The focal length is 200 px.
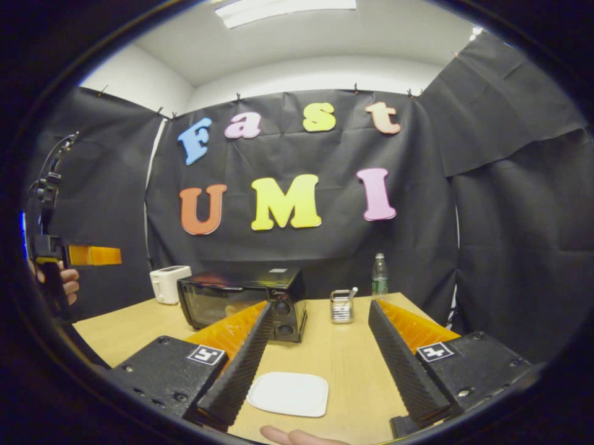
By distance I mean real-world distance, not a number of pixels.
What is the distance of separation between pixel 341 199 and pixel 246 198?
1.624ft

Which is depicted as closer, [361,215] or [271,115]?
[361,215]

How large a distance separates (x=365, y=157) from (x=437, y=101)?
742 mm

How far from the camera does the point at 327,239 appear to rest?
0.948 metres

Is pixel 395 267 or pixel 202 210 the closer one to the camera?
pixel 395 267

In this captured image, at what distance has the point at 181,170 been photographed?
1.077 metres

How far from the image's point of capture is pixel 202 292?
47.7 cm

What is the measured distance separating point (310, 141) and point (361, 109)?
447mm

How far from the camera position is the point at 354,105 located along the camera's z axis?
103.9 cm

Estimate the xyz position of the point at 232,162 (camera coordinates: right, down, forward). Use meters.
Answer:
(-0.375, -0.391, 1.057)

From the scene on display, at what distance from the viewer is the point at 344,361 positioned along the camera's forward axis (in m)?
0.337

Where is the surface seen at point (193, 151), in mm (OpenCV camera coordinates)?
(-682, -516, 1086)

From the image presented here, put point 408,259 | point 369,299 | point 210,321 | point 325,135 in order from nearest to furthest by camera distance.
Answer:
point 210,321 < point 369,299 < point 408,259 < point 325,135

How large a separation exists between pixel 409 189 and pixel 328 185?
44.4 cm

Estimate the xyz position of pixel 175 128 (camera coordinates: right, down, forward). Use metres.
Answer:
(-0.933, -0.794, 1.114)

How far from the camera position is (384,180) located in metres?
0.941

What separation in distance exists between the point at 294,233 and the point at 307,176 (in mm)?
344

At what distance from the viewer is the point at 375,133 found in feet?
3.247

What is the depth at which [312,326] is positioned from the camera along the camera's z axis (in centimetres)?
54.2

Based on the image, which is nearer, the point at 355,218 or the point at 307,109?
the point at 355,218

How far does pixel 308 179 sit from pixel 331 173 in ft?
0.409

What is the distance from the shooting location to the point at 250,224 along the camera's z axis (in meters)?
1.008

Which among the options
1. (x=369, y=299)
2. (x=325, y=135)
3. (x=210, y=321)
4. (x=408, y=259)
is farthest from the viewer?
(x=325, y=135)
